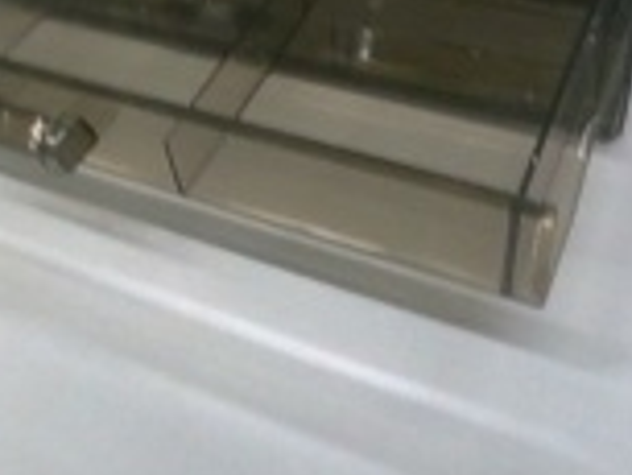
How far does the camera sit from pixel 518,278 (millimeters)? 170
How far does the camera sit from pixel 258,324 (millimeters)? 208
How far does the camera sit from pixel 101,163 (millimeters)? 200
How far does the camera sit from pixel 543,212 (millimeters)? 159
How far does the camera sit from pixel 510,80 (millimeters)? 239
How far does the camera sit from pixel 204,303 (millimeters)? 213
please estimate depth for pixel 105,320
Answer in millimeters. 211
